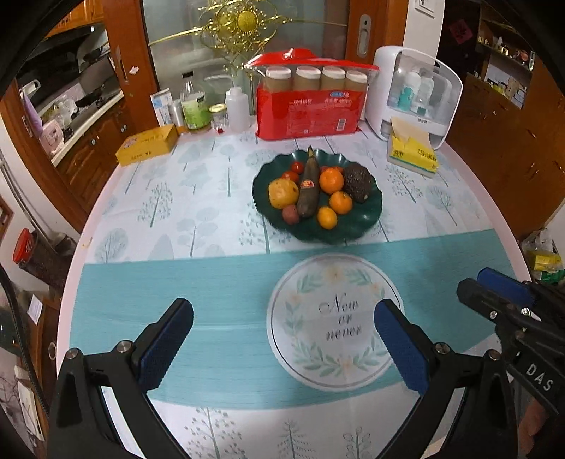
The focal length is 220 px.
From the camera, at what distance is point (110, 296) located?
0.951ft

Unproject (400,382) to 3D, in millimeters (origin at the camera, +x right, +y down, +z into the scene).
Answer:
(168, 201, 222)

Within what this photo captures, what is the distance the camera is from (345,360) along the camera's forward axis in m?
0.248

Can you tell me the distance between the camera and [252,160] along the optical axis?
18.65 inches

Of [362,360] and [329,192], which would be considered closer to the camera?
[362,360]

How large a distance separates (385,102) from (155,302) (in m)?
0.669

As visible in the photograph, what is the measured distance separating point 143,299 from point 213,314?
0.128 metres

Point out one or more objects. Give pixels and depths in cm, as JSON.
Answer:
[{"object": "table", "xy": [212, 274], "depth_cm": 31.9}, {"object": "green plate", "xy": [367, 218], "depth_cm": 35.9}, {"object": "red package", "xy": [308, 113], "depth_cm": 45.5}, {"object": "avocado", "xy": [357, 184], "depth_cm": 36.0}, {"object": "yellow fruit", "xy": [283, 194], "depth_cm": 34.8}, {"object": "dark banana", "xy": [309, 190], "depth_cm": 36.0}]

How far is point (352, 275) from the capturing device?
317 mm

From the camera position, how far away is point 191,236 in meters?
0.359

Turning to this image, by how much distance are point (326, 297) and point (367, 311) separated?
65 mm

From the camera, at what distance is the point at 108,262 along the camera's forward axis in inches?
12.87

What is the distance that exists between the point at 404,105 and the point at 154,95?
761 millimetres

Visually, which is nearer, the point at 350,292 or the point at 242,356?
the point at 242,356

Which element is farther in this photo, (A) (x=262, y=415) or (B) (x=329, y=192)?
(B) (x=329, y=192)

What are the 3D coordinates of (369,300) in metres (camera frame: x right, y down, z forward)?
(0.131, 0.091, 0.294)

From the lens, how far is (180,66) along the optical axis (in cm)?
45.7

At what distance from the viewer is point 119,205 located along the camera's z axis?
0.410 metres
